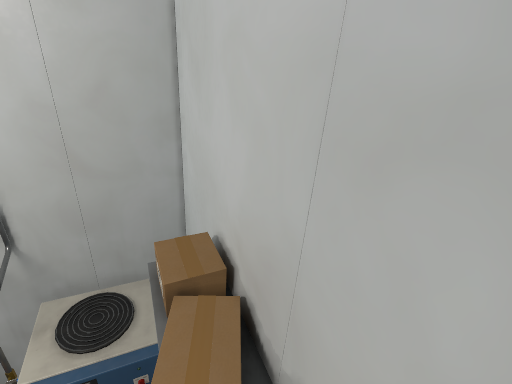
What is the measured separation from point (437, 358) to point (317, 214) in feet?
0.693

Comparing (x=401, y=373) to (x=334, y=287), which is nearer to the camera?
(x=401, y=373)

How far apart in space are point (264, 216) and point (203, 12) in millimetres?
651

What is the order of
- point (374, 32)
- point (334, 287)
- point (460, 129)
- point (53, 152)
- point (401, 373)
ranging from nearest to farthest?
point (460, 129)
point (374, 32)
point (401, 373)
point (334, 287)
point (53, 152)

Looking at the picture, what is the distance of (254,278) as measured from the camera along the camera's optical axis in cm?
69.6

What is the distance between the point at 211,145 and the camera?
3.017 feet

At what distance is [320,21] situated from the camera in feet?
1.170

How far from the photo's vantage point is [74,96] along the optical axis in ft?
3.919

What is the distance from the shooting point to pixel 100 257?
1.565m

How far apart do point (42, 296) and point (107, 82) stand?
3.996ft

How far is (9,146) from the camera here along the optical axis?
46.43 inches

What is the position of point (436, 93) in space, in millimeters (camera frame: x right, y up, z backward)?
(153, 83, -235)

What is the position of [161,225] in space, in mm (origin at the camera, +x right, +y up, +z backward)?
(-556, -197, -1631)

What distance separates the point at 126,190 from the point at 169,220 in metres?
0.303

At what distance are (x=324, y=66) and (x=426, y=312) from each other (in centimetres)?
30.4

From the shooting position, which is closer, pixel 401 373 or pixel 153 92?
pixel 401 373

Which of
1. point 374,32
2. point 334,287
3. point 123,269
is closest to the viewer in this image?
point 374,32

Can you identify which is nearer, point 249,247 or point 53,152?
point 249,247

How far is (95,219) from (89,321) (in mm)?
496

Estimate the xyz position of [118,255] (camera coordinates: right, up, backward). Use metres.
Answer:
(-0.795, -0.367, -1.604)

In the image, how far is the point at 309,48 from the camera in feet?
1.260

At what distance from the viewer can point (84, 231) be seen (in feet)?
4.805

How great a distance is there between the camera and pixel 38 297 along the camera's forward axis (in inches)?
59.86
